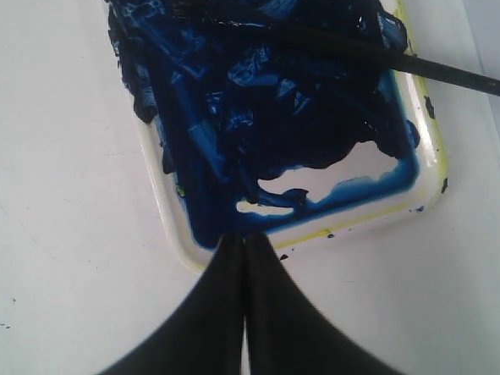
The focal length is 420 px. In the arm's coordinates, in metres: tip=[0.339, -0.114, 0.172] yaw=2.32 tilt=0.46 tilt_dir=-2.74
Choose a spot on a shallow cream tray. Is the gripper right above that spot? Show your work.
Shallow cream tray: at (165, 215)
Where the gripper would land: (201, 218)
Offset right in the picture ≈ -0.023 m
Offset up in the picture ≈ 0.003 m
Picture right, in the arm's axes = (cos(yaw), sin(yaw)) = (cos(2.32), sin(2.32)) = (-0.681, 0.732)
Picture up, in the arm's axes = (-sin(yaw), cos(yaw)) = (-0.732, -0.681)
Move = offset right × picture right + offset up × picture up = -0.023 × (-0.681, 0.732) + 0.003 × (-0.732, -0.681) = (0.013, -0.019) m
Goal = tip + move = (0.339, -0.114) + (0.013, -0.019) = (0.352, -0.133) m
Length of the move = √(0.013² + (-0.019)²) = 0.023 m
Lined up (within 0.02 m)? 0.023 ≥ 0.02, so no
